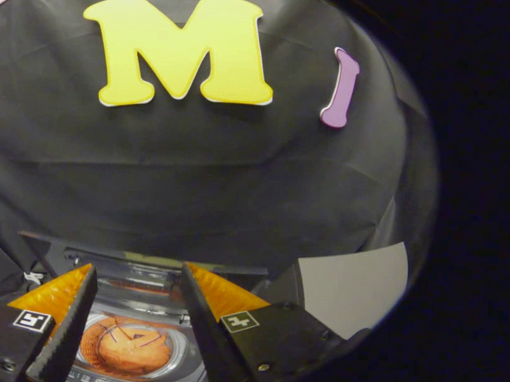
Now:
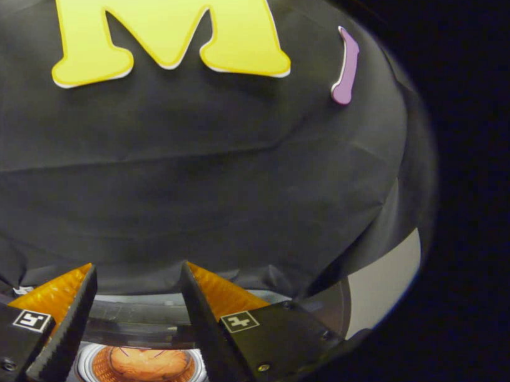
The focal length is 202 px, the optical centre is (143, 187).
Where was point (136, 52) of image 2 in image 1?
[156, 85]
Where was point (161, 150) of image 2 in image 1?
[171, 159]
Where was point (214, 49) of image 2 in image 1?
[211, 85]
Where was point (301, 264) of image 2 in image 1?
hidden
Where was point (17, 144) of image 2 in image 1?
[62, 143]
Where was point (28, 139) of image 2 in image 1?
[72, 140]
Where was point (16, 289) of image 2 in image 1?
[26, 274]
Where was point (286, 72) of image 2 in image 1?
[269, 100]
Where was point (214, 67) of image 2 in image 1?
[211, 99]
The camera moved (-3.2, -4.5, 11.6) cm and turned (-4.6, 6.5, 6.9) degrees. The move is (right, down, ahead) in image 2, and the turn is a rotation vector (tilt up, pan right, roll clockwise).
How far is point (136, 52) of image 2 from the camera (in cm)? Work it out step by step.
In image 1: (156, 85)
Lens distortion: too large to triangulate
Depth by eye ≈ 22.9 cm
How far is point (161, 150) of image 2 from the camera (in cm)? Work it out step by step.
In image 1: (171, 159)
Lens distortion: too large to triangulate
Depth by eye ≈ 36.2 cm
